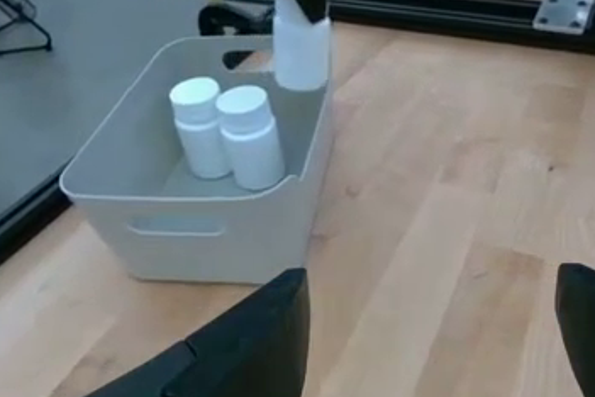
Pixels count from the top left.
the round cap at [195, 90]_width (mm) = 31
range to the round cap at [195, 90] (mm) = 388
